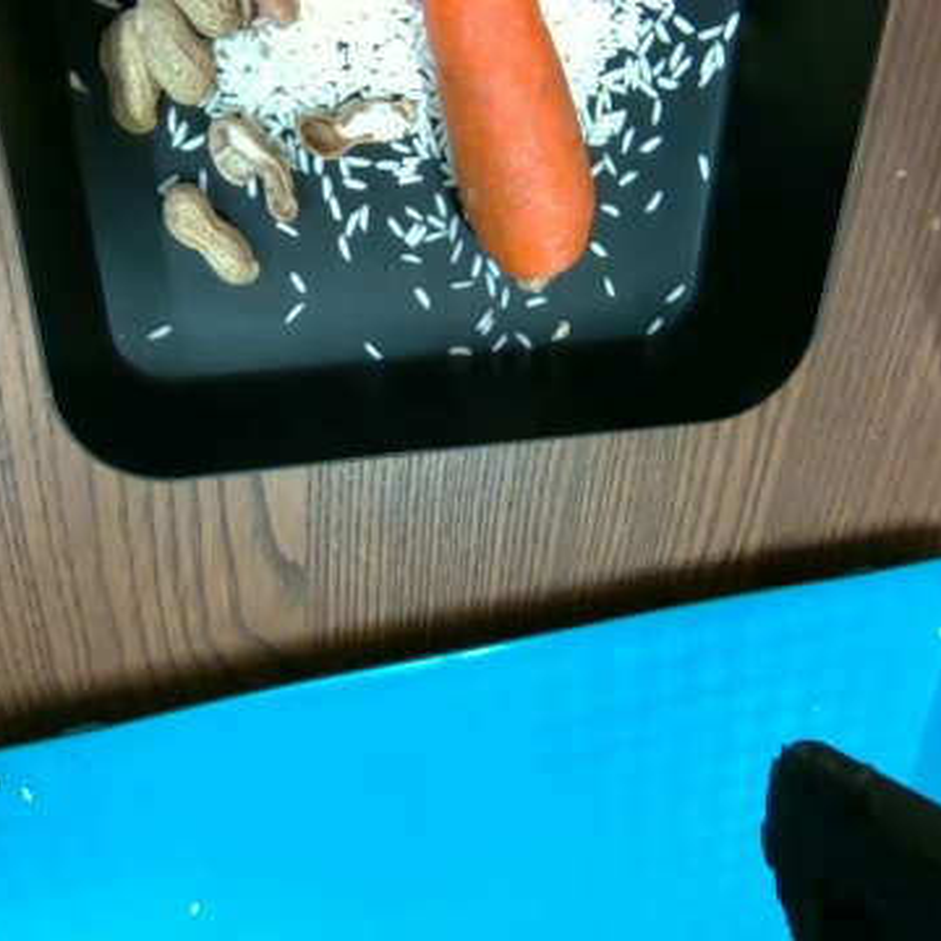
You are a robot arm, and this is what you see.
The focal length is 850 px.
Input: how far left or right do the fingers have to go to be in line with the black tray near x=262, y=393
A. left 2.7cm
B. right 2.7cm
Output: A. left 2.7cm
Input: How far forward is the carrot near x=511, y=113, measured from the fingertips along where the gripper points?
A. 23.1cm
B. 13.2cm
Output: B. 13.2cm
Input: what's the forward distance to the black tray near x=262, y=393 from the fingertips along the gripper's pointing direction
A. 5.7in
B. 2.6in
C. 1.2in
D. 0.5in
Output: A. 5.7in
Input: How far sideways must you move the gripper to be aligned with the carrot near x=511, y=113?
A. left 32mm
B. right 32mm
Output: B. right 32mm
